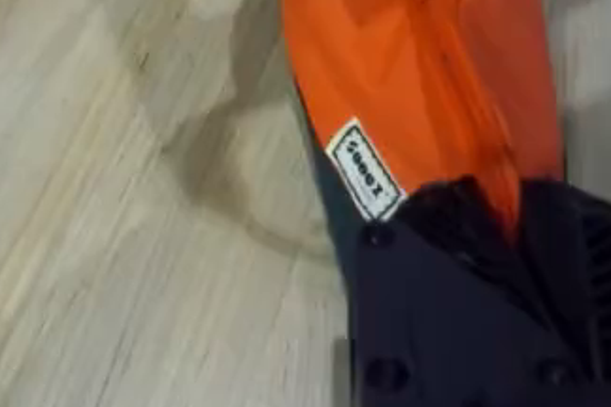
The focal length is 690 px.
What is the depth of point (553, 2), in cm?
33.4
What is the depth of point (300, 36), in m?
0.246
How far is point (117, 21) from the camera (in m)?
0.331
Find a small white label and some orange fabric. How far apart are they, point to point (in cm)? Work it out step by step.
Small white label: at (368, 179), depth: about 21.4 cm
Orange fabric: at (417, 48), depth: about 21.3 cm
Offset in the image plane: about 4.4 cm
Depth offset = 21.4 - 21.3 = 0.1 cm
Total distance = sqrt(offset in the image plane^2 + depth offset^2) = sqrt(4.4^2 + 0.1^2) = 4.4 cm
